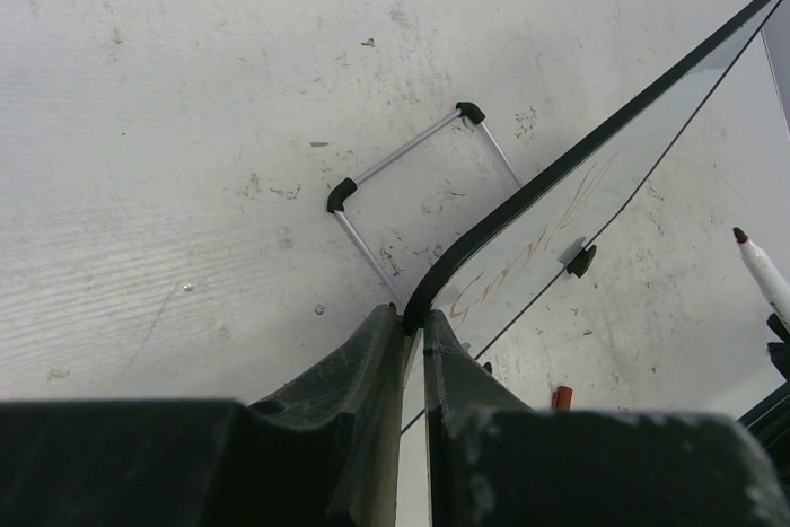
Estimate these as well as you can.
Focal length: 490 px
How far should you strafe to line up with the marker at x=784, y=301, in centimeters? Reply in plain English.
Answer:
The lateral offset of the marker at x=784, y=301 from the gripper fingertips is 15cm right.
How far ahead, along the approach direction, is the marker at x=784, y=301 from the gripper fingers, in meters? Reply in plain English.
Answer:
In the pointing direction, the distance still to close between the jaws and the marker at x=784, y=301 is 0.03m.
